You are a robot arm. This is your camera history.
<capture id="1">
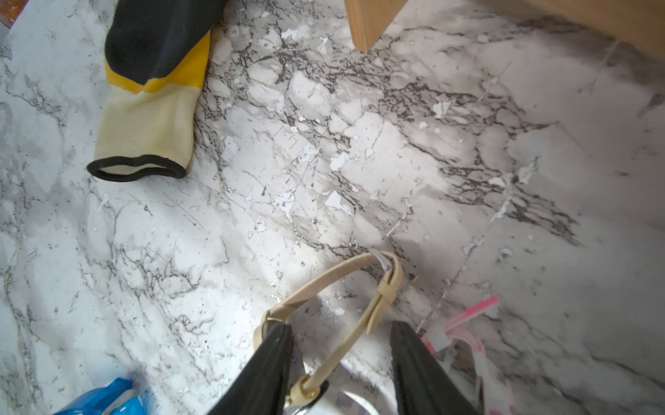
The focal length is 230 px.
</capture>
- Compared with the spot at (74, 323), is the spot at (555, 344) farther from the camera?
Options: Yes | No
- No
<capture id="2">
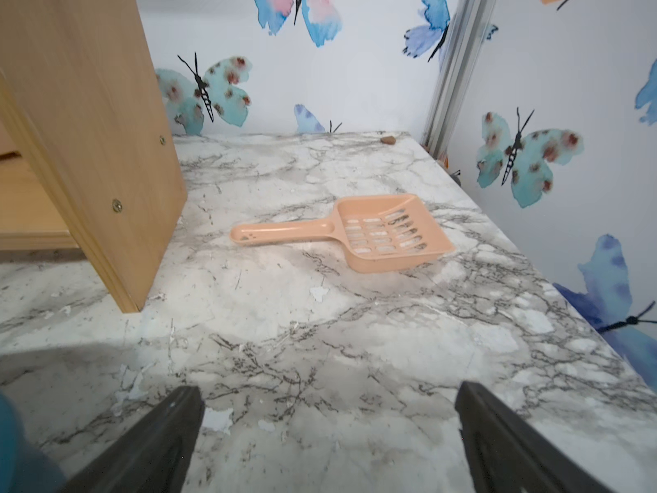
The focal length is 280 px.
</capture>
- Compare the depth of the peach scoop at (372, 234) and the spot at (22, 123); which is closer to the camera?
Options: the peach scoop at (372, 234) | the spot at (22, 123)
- the spot at (22, 123)
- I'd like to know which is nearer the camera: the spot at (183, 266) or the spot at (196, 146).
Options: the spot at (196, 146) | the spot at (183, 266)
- the spot at (183, 266)
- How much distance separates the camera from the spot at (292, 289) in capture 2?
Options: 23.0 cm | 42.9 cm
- 23.0 cm
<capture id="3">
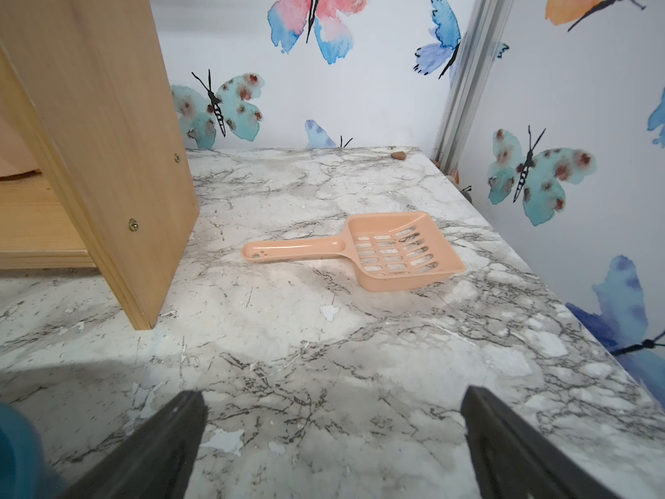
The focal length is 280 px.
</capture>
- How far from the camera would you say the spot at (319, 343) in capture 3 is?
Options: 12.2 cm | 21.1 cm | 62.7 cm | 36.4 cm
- 21.1 cm
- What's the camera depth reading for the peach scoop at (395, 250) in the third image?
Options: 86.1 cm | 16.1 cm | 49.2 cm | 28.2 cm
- 28.2 cm
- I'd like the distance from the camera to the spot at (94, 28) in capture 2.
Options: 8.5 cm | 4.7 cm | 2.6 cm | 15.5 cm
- 15.5 cm
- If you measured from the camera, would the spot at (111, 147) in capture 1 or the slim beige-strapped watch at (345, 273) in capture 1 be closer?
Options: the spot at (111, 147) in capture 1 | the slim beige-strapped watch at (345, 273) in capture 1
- the slim beige-strapped watch at (345, 273) in capture 1
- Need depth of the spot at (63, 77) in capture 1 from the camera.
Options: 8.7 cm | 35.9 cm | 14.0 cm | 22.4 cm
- 22.4 cm
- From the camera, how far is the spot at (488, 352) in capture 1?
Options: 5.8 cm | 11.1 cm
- 11.1 cm
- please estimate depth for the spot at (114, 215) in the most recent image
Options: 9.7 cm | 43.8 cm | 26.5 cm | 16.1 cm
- 16.1 cm
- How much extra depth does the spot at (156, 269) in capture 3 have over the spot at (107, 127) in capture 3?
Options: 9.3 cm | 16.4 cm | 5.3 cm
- 5.3 cm
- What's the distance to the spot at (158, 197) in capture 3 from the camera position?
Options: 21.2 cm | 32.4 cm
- 21.2 cm
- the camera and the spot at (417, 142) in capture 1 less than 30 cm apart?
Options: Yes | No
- Yes
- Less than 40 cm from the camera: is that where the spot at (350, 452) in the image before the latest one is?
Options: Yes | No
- Yes
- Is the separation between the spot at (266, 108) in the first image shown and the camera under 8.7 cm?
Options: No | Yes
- No
